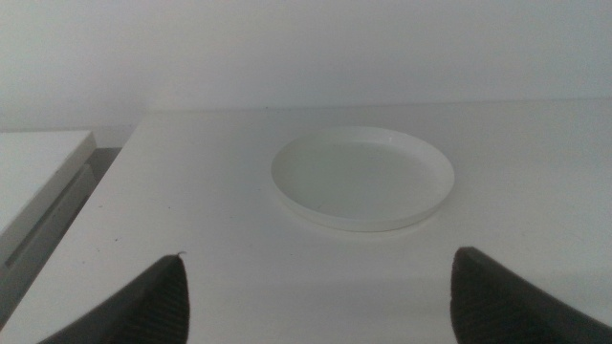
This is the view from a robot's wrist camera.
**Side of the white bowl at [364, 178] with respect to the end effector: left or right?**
Right

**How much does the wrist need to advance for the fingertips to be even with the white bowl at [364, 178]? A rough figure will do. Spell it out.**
Thirty-two centimetres

